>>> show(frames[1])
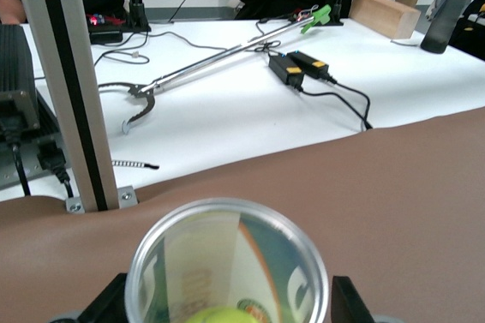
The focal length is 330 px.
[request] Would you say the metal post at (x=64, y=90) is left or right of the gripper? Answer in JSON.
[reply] {"result": "left"}
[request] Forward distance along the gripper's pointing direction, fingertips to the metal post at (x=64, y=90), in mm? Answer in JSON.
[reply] {"result_mm": 133}
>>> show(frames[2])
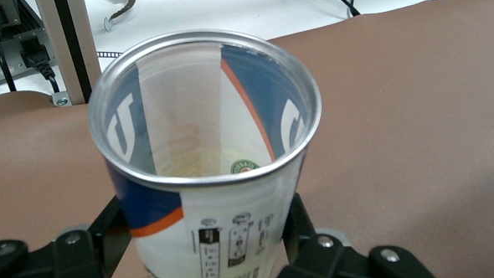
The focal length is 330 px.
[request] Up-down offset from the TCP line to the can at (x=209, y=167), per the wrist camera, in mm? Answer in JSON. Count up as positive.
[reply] {"up_mm": 17}
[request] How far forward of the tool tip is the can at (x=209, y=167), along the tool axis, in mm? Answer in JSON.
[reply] {"result_mm": 31}
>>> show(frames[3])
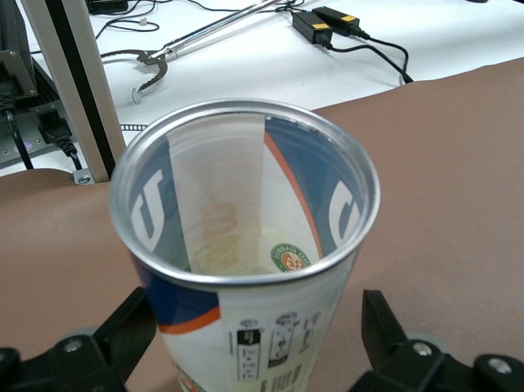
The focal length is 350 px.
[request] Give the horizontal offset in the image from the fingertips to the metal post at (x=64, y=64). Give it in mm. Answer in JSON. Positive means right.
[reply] {"right_mm": -162}
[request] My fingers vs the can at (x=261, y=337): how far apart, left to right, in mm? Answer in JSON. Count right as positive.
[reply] {"right_mm": 5}
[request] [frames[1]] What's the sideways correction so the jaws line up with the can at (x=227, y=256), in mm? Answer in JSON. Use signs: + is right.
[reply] {"right_mm": -4}
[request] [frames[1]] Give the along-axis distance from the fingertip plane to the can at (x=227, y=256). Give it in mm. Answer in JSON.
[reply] {"result_mm": 11}
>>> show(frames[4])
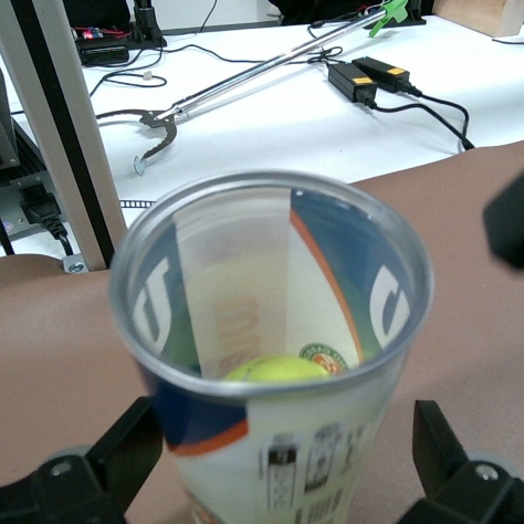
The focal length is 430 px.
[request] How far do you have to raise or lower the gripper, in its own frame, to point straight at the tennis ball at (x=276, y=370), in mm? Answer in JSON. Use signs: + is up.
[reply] {"up_mm": 17}
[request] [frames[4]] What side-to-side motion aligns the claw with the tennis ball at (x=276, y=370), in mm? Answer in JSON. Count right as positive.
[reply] {"right_mm": -5}
